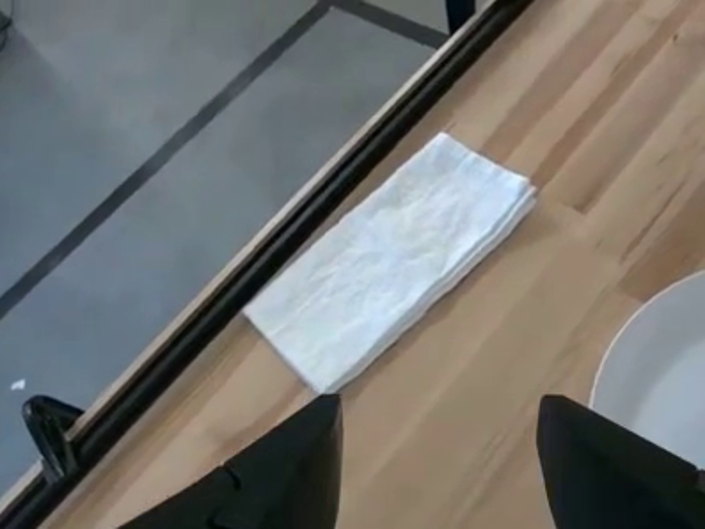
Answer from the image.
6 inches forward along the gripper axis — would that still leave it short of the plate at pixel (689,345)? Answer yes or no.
yes
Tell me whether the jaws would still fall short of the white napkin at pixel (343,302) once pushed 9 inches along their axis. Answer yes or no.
yes
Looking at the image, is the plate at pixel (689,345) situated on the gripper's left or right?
right
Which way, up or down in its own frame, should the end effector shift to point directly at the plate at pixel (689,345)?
down
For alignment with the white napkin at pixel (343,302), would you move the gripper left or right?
left
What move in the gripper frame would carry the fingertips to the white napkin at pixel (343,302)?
2.2 inches to the left; 3.3 inches down; 13.5 inches forward
